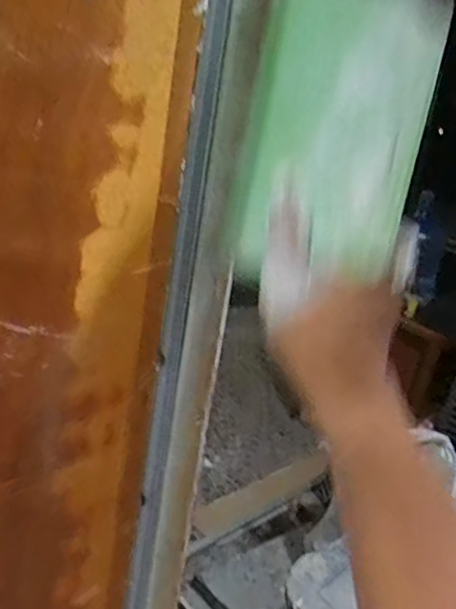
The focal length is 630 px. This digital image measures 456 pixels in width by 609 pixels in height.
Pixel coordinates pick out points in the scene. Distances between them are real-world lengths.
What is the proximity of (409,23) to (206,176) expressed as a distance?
0.469 feet

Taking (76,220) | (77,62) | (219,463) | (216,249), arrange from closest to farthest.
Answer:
(77,62), (76,220), (216,249), (219,463)

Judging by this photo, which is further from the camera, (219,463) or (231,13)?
(219,463)

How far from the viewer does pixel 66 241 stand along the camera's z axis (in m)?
0.270

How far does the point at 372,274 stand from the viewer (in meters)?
0.302

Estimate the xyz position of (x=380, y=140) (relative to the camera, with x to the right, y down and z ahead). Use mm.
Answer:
(71, -77, 292)

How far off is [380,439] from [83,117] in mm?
211

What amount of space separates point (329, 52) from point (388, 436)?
199 mm

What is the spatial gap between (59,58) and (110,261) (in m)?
0.092

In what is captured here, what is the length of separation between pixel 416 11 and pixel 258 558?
1.958m

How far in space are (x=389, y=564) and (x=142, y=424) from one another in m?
0.152

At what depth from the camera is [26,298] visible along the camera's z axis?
265 millimetres

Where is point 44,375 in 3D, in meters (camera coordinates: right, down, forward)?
(-0.082, 0.032, 0.285)

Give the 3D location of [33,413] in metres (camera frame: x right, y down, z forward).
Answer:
(-0.087, 0.049, 0.286)

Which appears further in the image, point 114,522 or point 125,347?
point 114,522

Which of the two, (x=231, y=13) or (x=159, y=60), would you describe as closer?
(x=159, y=60)

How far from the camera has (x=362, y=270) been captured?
306 mm

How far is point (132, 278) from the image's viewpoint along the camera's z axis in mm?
311

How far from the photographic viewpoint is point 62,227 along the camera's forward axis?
26.6 cm

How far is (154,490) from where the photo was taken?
43.7 centimetres

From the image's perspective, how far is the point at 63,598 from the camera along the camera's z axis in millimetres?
344

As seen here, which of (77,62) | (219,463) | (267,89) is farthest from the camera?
(219,463)

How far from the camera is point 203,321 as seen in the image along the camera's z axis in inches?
15.94
